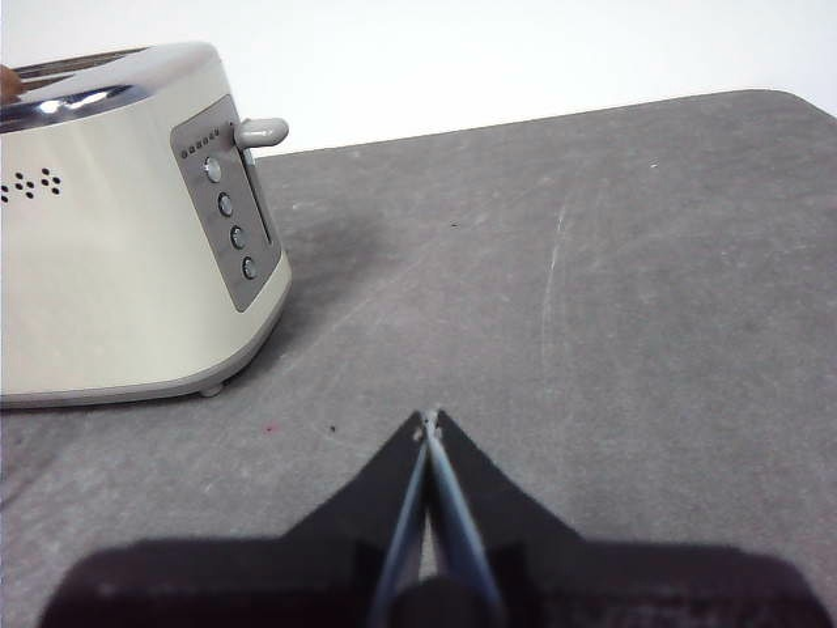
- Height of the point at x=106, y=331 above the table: 0.063 metres.
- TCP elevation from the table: 0.129 metres.
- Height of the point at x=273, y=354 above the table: 0.000 metres.
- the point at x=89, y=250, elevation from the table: 0.113 metres.
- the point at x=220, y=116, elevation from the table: 0.149 metres.
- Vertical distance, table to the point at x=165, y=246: 0.104 metres.
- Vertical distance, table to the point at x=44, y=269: 0.105 metres.
